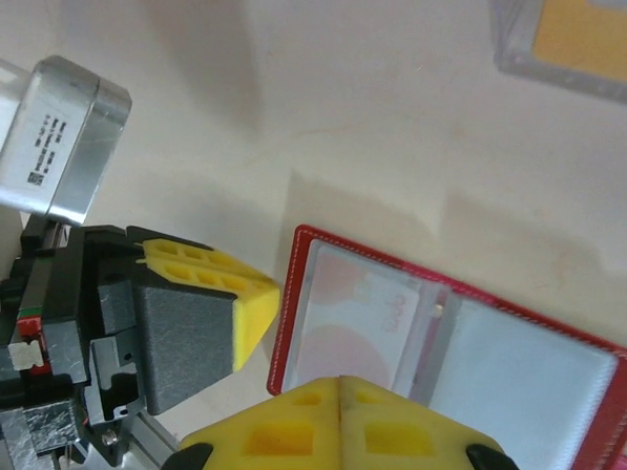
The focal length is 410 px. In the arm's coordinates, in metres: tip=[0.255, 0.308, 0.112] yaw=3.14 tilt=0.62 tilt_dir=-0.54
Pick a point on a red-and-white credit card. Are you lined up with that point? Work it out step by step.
Red-and-white credit card: at (362, 315)
Where the gripper would land if it went straight down: (454, 303)
Gap right in the picture ≈ -0.043 m
Gap up in the picture ≈ -0.012 m
Picture right, in the arm's axes = (cos(yaw), sin(yaw)) = (cos(3.14), sin(3.14)) = (-1.000, 0.002)
Picture up, in the arm's axes = (-sin(yaw), cos(yaw)) = (-0.002, -1.000)
Move = gap right * picture right + gap up * picture up = -0.043 * (-1.000, 0.002) + (-0.012) * (-0.002, -1.000) = (0.043, 0.012) m
Goal = tip + move = (0.255, 0.308) + (0.043, 0.012) = (0.298, 0.320) m
Distance to move = sqrt(0.043^2 + 0.012^2) = 0.045 m
Lined up (within 0.02 m)? 0.045 >= 0.02, so no
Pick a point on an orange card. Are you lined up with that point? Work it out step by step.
Orange card: at (604, 37)
Where the gripper would land if it went straight down: (454, 303)
Gap right in the picture ≈ 0.043 m
Gap up in the picture ≈ 0.093 m
Picture right, in the arm's axes = (cos(yaw), sin(yaw)) = (cos(3.14), sin(3.14)) = (-1.000, 0.002)
Picture up, in the arm's axes = (-sin(yaw), cos(yaw)) = (-0.002, -1.000)
Move = gap right * picture right + gap up * picture up = 0.043 * (-1.000, 0.002) + 0.093 * (-0.002, -1.000) = (-0.043, -0.093) m
Goal = tip + move = (0.255, 0.308) + (-0.043, -0.093) = (0.212, 0.215) m
Distance to move = sqrt((-0.043)^2 + (-0.093)^2) = 0.102 m
Lined up (within 0.02 m)? 0.102 >= 0.02, so no
